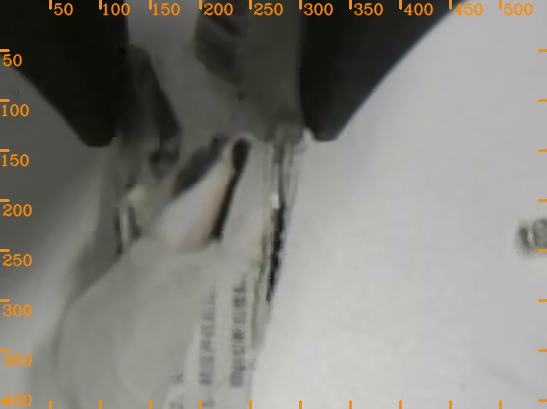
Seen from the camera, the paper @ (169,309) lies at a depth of 3.7 inches.
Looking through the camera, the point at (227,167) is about 3.9 inches away.
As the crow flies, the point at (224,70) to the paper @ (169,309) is 1.4 inches.
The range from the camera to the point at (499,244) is 5.1 inches.
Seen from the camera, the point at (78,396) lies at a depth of 3.9 inches.
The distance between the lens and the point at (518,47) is 5.8 inches.
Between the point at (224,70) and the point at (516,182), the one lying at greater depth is the point at (516,182).
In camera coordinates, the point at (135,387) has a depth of 3.6 inches.
